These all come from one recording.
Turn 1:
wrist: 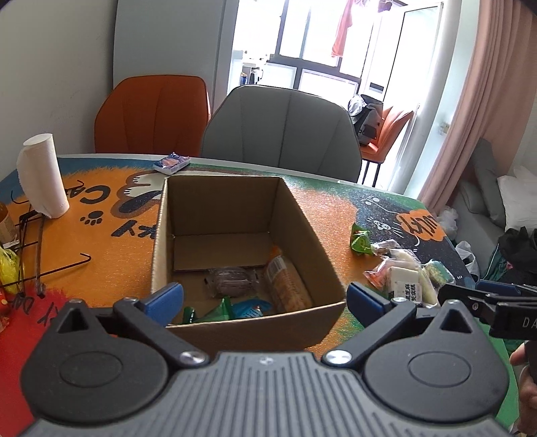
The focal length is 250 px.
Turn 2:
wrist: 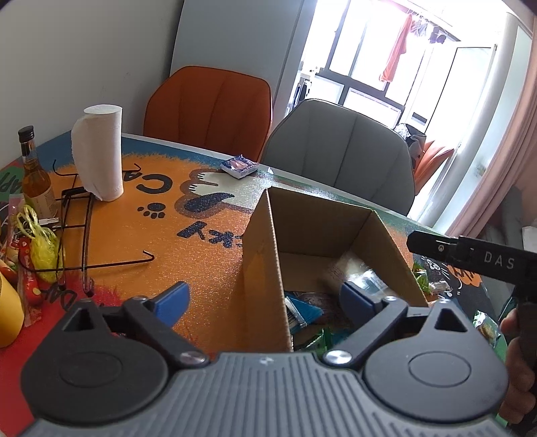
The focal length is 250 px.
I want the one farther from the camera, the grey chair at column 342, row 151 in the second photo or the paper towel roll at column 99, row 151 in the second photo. The grey chair.
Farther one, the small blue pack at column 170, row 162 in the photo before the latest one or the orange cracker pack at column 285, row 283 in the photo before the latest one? The small blue pack.
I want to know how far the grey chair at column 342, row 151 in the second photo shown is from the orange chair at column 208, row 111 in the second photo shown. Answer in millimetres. 492mm.
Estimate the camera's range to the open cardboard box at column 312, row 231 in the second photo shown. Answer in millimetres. 332mm.
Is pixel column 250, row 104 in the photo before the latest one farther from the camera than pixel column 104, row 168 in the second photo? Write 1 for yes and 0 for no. 1
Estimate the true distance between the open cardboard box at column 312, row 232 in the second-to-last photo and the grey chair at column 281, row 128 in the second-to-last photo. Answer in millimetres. 568mm.
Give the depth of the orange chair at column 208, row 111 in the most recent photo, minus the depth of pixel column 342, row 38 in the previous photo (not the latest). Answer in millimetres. -1098mm.
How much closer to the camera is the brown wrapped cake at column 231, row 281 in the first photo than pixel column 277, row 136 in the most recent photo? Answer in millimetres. 375mm.
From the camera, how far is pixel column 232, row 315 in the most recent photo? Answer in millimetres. 264mm.
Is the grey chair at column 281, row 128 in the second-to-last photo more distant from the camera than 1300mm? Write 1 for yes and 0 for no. 0
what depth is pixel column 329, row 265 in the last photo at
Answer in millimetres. 354mm.
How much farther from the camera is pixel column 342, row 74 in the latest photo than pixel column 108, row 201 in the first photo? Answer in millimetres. 2200mm.
